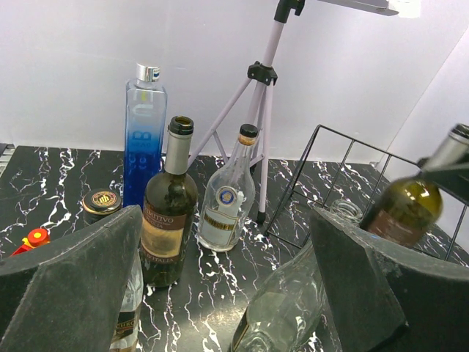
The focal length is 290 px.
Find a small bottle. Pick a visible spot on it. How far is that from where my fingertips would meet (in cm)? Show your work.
Where the fingertips would meet: at (225, 213), depth ≈ 14.9 cm
Small bottle: at (230, 192), depth ≈ 48.4 cm
Ahead = object depth − fingertip depth = 48.4 − 14.9 = 33.5 cm
Right of the fingertips ≈ 0.4 cm
Down from the fingertips ≈ 0.6 cm
Straight-line distance = √(ahead² + right² + down²) = √(33.5² + 0.4² + 0.6²) = 33.5 cm
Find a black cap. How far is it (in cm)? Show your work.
Location: (181, 125)
Edge pixels: (168, 125), (193, 125)
Size in the image = 193 − 168 = 25 px
True size ≈ 2.8 cm
Distance = focal length × true size / size in the image = 290 × 2.8 / 25 = 32.5 cm
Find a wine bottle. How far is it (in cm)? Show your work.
Location: (170, 202)
Edge pixels: (144, 198), (196, 205)
Size in the image = √((196 − 144)² + (205 − 198)²) = 52 px
True size ≈ 7.0 cm
Distance = focal length × true size / size in the image = 290 × 7.0 / 52 = 39.0 cm
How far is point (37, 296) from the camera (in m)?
0.068
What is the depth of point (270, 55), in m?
0.553
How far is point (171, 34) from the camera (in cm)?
63.9
